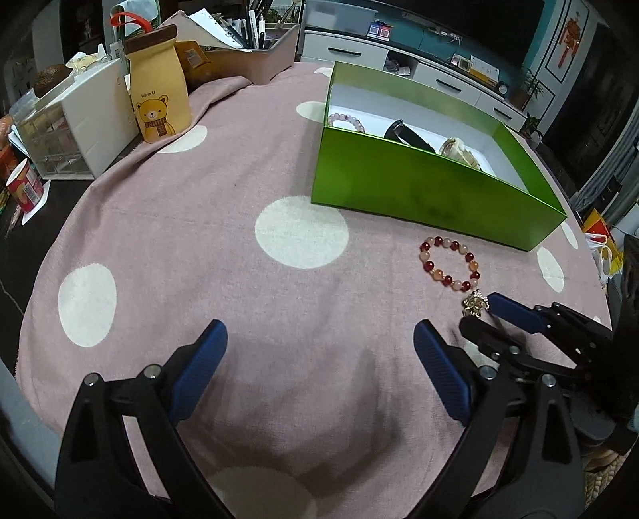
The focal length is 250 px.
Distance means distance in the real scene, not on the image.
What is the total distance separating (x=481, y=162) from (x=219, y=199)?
0.372 m

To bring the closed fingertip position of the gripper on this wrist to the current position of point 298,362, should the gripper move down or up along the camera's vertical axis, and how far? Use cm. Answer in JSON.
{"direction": "down", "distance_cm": 3.1}

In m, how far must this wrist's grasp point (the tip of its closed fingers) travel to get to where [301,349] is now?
0.028

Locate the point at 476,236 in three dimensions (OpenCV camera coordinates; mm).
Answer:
(163, -17, 217)

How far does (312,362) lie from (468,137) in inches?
15.39

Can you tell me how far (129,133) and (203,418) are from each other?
326mm

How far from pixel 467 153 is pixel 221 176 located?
1.013 feet

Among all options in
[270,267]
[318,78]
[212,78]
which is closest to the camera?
[270,267]

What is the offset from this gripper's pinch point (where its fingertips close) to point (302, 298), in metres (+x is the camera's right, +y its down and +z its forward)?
(-0.011, -0.005, 0.029)

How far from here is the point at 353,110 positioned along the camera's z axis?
30.7 centimetres

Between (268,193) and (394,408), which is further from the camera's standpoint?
(268,193)

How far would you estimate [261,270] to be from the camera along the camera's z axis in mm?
165

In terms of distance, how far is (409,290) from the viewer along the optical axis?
0.174 metres

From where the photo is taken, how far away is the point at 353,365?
0.459 ft

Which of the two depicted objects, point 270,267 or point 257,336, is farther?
point 270,267

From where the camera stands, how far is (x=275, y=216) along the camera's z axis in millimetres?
191

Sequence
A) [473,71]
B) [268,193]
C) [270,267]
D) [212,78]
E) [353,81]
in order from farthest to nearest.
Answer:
[473,71] > [212,78] > [353,81] > [268,193] > [270,267]

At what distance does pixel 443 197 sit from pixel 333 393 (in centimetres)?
16.6

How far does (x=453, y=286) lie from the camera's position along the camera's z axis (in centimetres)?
17.9

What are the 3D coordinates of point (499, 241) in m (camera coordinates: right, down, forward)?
(0.197, -0.013, 0.216)

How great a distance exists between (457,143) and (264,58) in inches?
12.36

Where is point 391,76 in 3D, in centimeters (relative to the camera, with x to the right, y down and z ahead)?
(9.7, -23.6, 25.6)

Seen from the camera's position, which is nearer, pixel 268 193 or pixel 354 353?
pixel 354 353

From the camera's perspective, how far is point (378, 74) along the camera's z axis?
0.844 ft

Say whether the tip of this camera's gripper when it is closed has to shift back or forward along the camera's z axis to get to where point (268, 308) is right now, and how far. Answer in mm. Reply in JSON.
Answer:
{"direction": "forward", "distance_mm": 22}

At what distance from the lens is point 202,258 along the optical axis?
0.530ft

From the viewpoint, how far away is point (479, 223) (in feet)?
0.649
